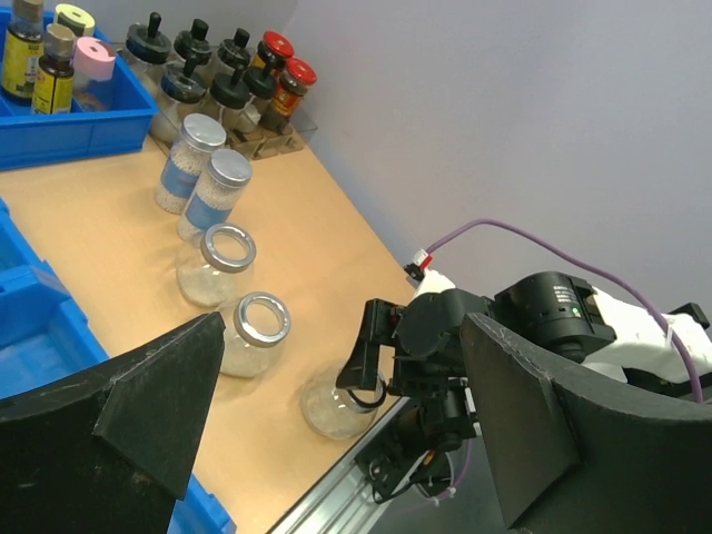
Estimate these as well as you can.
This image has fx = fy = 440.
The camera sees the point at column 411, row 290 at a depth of 86.5 cm.
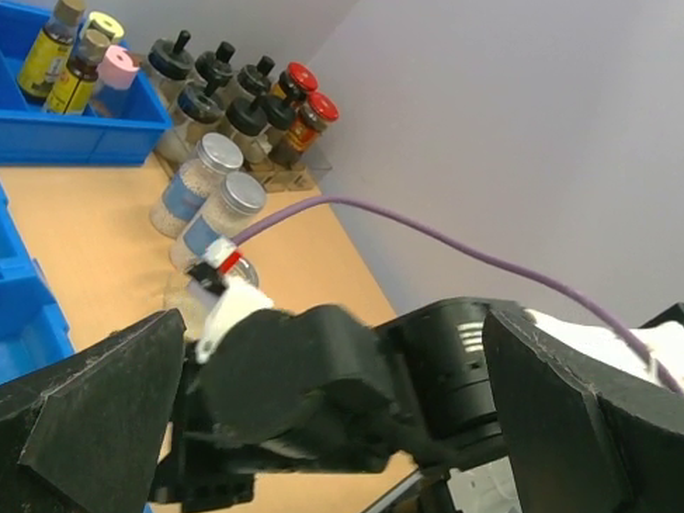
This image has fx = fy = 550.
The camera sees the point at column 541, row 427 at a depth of 10.9 cm.
